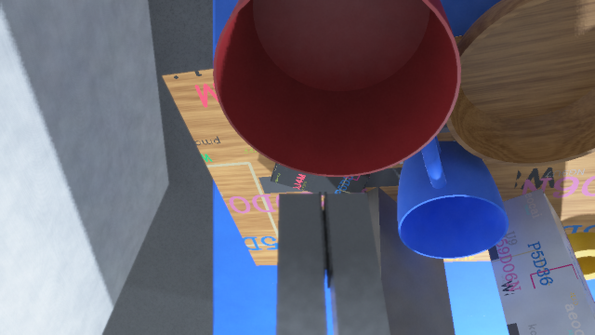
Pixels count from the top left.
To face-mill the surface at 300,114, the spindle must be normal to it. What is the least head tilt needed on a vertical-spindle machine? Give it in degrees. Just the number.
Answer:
87
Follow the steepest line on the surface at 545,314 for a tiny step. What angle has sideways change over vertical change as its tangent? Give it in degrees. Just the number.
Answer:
0
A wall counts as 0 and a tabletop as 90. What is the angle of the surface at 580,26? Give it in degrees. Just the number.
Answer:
90
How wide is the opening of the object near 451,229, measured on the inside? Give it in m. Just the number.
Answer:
0.072
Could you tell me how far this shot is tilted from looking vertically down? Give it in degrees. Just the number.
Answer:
45
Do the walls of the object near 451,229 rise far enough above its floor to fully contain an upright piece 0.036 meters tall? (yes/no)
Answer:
Yes
